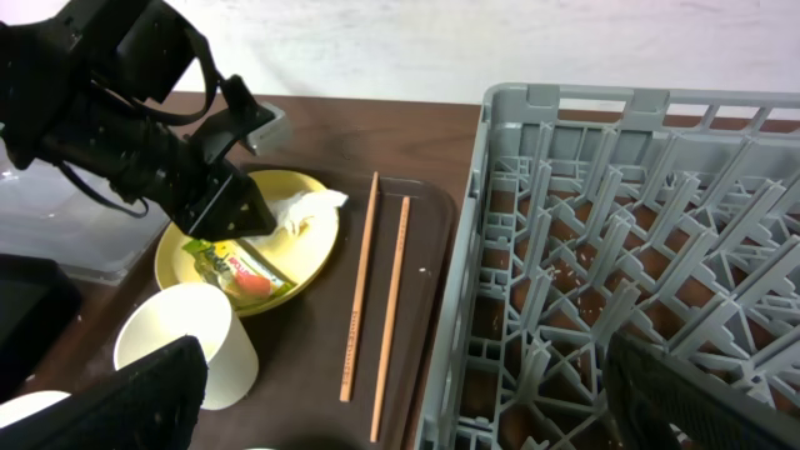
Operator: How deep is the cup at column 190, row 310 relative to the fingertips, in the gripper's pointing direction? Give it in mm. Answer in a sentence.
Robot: In the pointing direction, the distance still to close between the jaws and the cup at column 190, row 310 is 167 millimetres.
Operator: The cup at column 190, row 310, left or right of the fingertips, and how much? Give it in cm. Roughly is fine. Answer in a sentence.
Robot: Lining my fingers up with the cup at column 190, row 310 takes a sideways move of 15 centimetres left.
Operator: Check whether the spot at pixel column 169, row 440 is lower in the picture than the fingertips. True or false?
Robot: True.
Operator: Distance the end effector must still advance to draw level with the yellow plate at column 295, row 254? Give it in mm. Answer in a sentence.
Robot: The approach-axis offset between the TCP and the yellow plate at column 295, row 254 is 283 millimetres.
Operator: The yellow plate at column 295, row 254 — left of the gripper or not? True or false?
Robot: True
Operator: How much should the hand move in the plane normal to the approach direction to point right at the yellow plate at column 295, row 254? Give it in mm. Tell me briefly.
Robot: The gripper should go 102 millimetres left and 126 millimetres down.
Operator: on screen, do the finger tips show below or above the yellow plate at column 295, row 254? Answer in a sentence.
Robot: In the image, the finger tips are below the yellow plate at column 295, row 254.
